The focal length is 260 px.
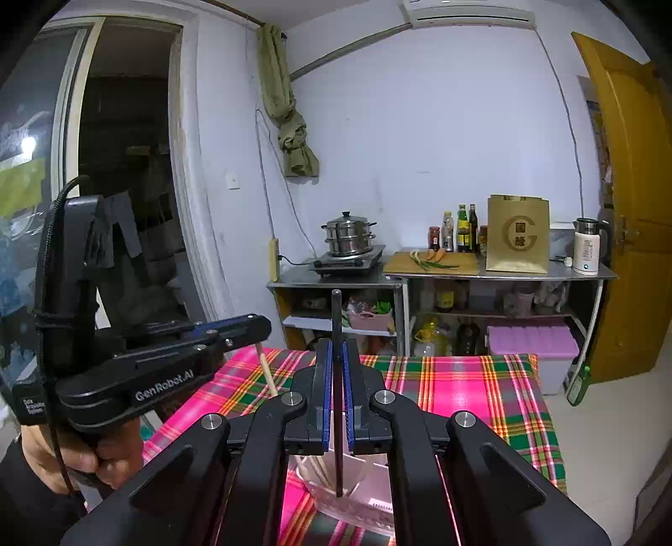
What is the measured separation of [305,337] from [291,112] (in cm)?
148.4

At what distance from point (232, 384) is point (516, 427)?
24.78 inches

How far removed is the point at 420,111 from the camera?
1.183 m

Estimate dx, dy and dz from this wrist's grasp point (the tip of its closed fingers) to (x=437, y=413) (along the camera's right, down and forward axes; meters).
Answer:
(0.190, 0.207, 0.280)

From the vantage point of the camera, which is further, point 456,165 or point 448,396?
point 456,165

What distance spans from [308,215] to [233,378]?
131.6 centimetres

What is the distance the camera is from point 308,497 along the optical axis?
0.285m

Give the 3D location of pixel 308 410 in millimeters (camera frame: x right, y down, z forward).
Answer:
(-8, 40, 74)

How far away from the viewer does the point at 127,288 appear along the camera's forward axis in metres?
2.255

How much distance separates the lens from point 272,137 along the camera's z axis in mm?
1379

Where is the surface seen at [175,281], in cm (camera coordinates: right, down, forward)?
(-161.1, -0.8, 226.7)

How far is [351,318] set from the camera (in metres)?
1.296

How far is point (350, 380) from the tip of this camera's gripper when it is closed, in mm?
42

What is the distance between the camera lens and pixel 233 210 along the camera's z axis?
3.871ft

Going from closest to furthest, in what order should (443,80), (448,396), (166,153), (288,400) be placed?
(288,400), (448,396), (443,80), (166,153)

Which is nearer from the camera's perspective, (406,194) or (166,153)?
(406,194)

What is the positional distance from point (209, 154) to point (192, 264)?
0.567 m

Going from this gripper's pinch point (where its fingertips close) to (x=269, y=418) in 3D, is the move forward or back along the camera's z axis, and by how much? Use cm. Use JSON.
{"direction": "back", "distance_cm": 6.2}

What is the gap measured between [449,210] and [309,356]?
114.7cm

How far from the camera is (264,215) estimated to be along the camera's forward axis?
135.5cm

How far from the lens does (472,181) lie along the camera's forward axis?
1.207 m

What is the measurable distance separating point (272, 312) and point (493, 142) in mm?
1598

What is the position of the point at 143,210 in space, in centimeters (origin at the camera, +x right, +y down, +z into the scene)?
(-209.6, -78.7, 218.8)

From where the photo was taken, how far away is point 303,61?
1273 mm

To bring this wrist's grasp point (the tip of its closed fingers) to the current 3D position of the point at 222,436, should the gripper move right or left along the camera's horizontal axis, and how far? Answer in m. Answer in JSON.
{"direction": "left", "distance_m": 0.033}

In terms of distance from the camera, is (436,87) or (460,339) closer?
(436,87)

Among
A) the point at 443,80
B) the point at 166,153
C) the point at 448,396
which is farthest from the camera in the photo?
the point at 166,153
